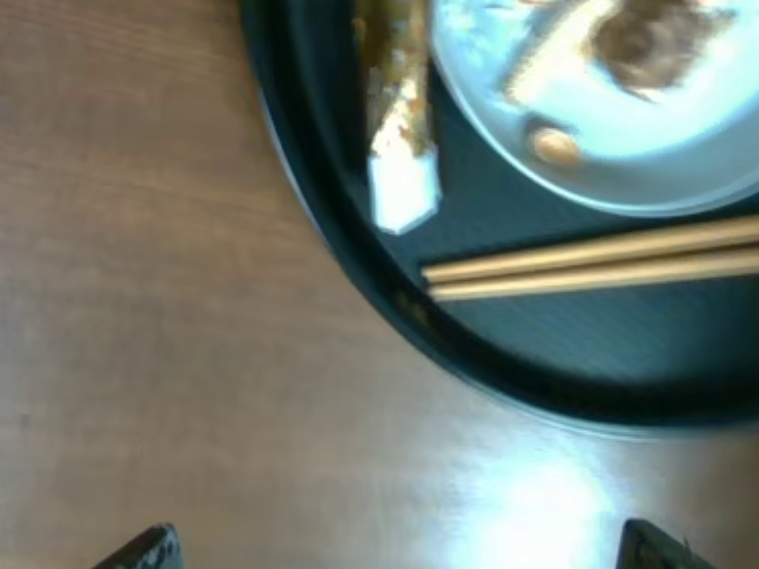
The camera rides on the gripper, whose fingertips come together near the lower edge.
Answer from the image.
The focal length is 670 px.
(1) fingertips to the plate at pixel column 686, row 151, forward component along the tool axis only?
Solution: 191 mm
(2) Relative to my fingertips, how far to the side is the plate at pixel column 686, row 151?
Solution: Right by 110 mm
